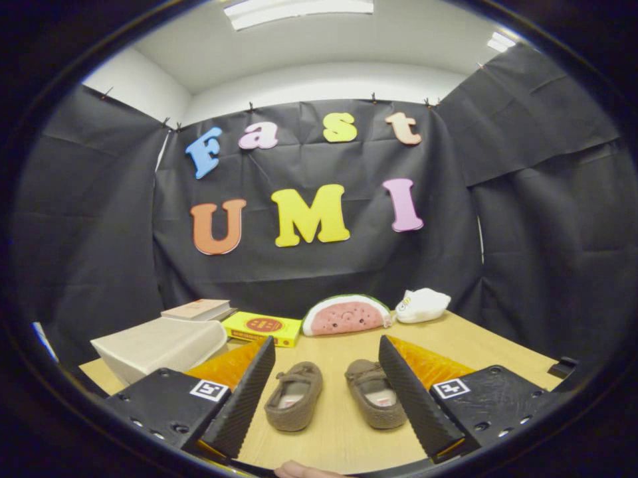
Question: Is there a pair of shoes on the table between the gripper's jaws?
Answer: Yes, a pair of small brownish-grey shoes is between the jaws.

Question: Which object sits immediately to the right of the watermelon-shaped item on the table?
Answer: A small white soft toy sits just to the right of it.

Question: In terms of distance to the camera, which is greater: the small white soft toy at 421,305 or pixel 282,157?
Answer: Pixel 282,157

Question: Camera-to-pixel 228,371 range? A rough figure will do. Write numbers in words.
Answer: Eighty-eight millimetres

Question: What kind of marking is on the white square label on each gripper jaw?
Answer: Each label has a black-and-white square marker pattern, like a fiducial tag.

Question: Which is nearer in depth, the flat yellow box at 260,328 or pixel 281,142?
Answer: The flat yellow box at 260,328

